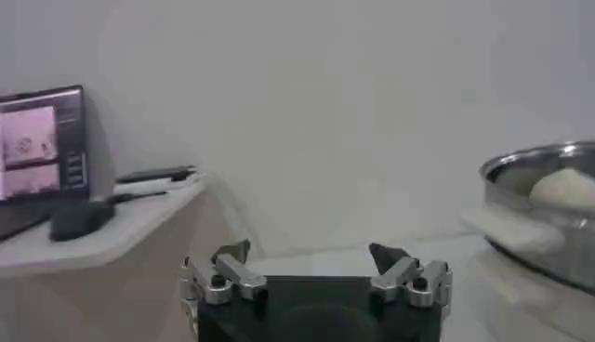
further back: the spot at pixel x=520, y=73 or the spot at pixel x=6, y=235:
The spot at pixel x=520, y=73
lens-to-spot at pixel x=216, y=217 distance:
70.2 cm
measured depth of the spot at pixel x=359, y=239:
66.5 cm
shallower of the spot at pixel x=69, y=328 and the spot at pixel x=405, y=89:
The spot at pixel x=405, y=89
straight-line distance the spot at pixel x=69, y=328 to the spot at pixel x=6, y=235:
49.2 cm
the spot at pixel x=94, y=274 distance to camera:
77.8 cm
